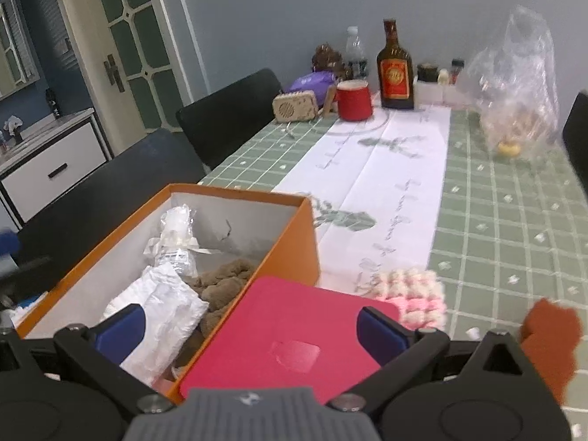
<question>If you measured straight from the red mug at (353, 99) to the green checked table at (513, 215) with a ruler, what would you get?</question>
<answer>~47.9 cm</answer>
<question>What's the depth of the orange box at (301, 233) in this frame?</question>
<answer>~34.1 cm</answer>
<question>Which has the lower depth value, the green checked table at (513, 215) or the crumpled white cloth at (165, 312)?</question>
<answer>the crumpled white cloth</answer>
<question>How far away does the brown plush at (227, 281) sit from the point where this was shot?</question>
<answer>~32.3 cm</answer>
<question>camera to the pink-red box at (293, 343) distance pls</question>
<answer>~20.6 cm</answer>
